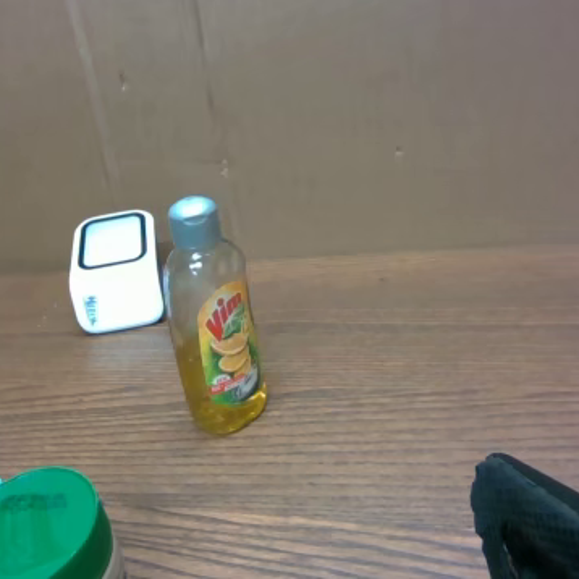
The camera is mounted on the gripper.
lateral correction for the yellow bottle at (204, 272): Left
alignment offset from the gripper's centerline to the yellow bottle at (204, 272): Left: 1.3 centimetres, then down: 5.8 centimetres
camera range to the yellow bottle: 33.0 centimetres
